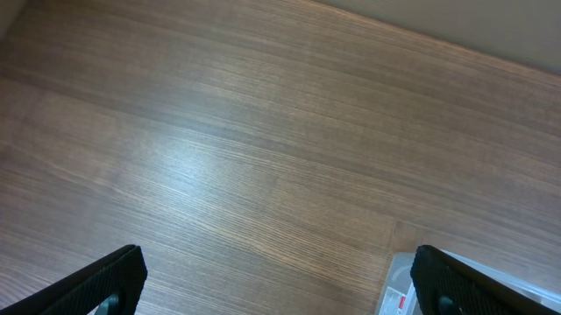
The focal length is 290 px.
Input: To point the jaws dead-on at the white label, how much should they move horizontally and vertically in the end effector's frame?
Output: right 139 mm, then down 231 mm
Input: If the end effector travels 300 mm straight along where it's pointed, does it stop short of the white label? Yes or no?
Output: no
